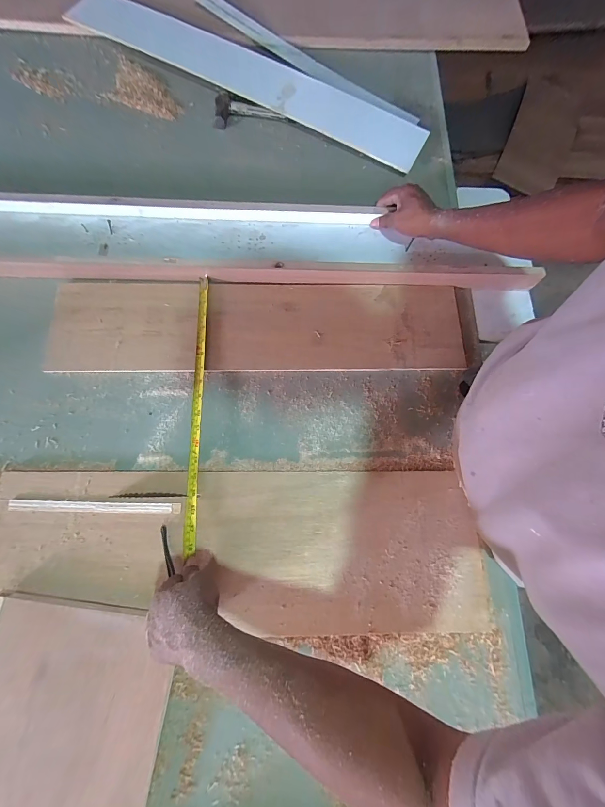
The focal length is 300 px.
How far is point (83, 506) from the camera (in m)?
0.457
